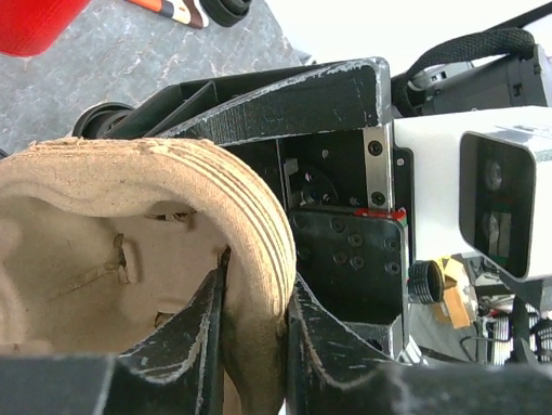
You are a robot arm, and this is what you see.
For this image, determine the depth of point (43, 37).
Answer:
40.7 cm.
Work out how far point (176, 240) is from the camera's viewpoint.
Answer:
14.1 cm.
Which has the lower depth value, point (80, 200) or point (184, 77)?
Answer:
Point (80, 200).
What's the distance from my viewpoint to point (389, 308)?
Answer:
17.7 cm.
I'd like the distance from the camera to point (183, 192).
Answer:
10.3 cm.
